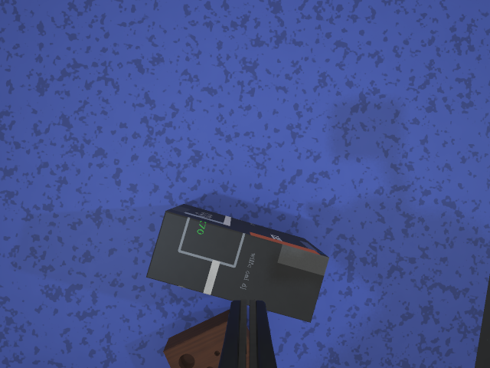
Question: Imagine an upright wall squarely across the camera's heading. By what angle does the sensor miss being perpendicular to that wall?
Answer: 2°

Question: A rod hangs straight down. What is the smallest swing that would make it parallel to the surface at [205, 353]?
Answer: 90°

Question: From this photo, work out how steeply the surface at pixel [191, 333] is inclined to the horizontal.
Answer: 89°

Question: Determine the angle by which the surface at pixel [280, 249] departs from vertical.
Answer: 89°

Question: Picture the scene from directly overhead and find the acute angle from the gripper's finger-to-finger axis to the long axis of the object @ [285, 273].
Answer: 16°

